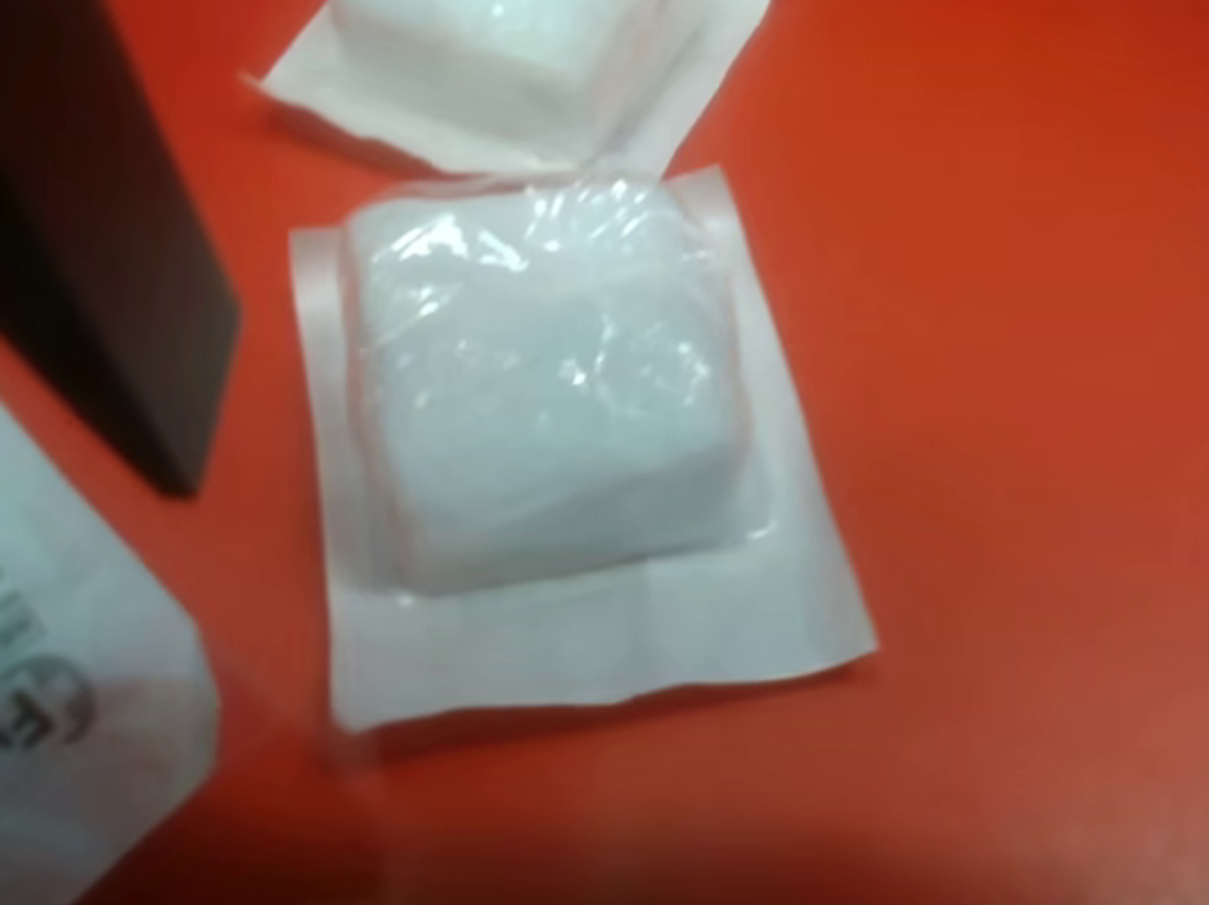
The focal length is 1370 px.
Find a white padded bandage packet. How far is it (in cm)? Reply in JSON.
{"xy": [576, 510], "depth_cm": 17.7}
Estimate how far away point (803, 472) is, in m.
0.196
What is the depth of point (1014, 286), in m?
0.221
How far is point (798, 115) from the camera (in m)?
0.240
